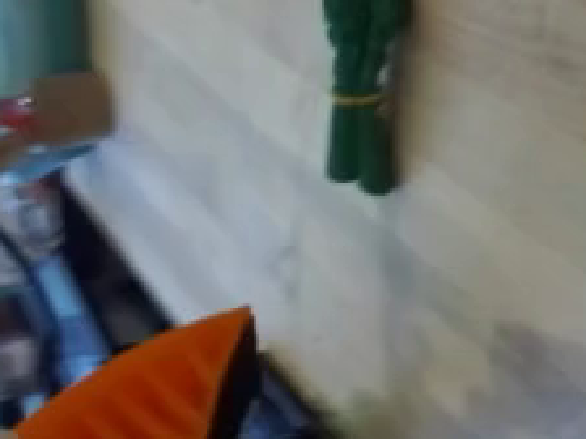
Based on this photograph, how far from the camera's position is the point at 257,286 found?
63.1 cm

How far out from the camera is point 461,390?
435mm

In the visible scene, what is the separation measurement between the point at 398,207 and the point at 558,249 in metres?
0.115

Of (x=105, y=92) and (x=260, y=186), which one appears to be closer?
(x=260, y=186)

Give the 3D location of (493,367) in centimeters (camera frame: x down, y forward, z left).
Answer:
(6.4, 40.8, -8.7)

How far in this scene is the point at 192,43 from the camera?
0.649m

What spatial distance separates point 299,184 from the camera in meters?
0.547

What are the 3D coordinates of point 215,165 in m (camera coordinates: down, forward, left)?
(-0.035, 0.654, 0.049)

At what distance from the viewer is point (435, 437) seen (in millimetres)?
466

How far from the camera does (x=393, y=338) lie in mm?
485

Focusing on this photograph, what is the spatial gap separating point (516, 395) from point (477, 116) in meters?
0.119

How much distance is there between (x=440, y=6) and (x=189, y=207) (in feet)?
1.201

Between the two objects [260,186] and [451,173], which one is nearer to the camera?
[451,173]

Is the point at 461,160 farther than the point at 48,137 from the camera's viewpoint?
No

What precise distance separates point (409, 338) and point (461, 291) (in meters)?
0.062

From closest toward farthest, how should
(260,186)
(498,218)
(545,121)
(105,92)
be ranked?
(545,121) → (498,218) → (260,186) → (105,92)

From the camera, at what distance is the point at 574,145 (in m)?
0.330

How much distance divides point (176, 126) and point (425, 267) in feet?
1.030

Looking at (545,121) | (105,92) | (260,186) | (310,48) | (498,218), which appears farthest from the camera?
(105,92)

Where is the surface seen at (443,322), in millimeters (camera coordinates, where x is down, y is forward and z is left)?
(48, 437, -69)

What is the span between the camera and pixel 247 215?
0.625 m

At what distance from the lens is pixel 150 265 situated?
0.844 meters

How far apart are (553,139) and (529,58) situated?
0.101 ft
